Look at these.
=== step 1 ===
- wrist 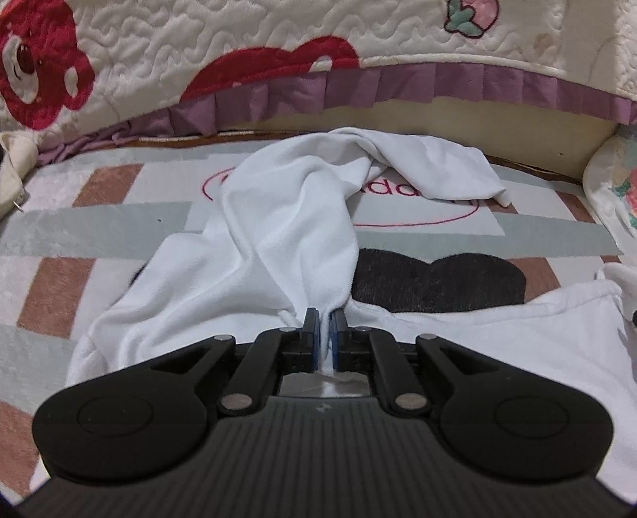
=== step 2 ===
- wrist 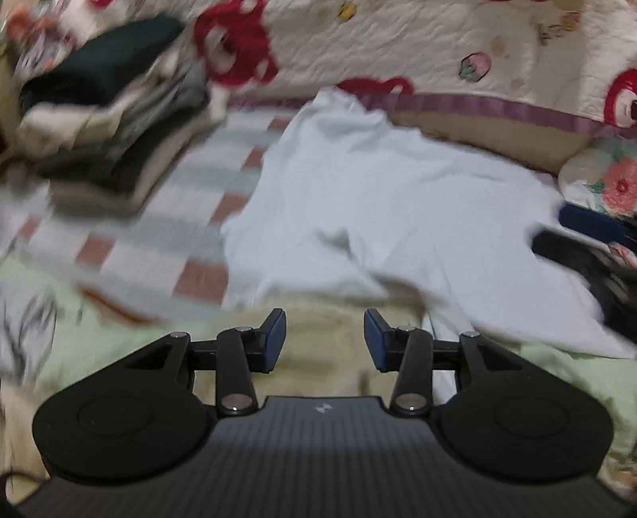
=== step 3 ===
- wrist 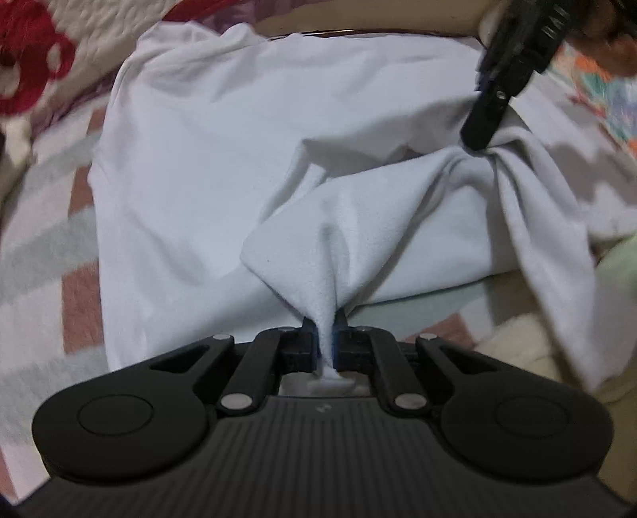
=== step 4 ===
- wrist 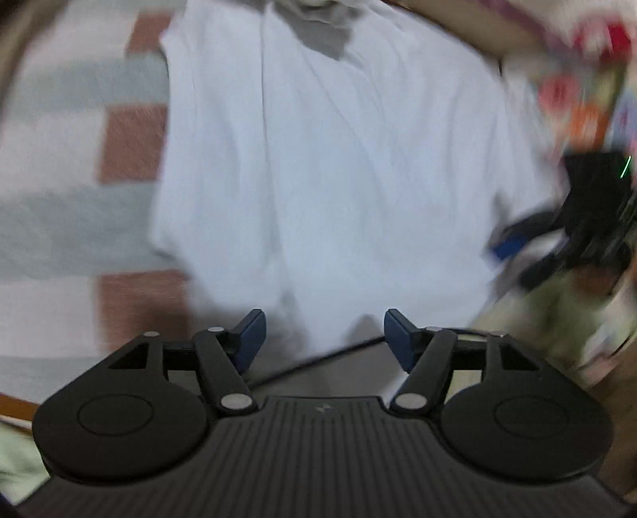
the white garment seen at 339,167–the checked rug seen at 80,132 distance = 8.3 in
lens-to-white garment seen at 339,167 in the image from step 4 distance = 9.2 in
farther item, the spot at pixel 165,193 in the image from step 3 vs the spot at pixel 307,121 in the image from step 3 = the spot at pixel 307,121 in the image from step 3
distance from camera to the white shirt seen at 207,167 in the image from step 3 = 9.0 in
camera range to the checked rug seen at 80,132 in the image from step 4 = 6.1 in
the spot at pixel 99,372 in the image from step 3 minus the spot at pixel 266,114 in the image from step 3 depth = -4.5 in
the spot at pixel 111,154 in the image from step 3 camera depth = 9.3 in
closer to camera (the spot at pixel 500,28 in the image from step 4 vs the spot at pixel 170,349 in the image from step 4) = the spot at pixel 170,349 in the image from step 4
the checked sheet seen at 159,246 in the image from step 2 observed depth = 15.2 in
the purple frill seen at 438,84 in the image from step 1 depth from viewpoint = 11.1 in
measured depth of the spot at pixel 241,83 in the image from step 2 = 24.6 in
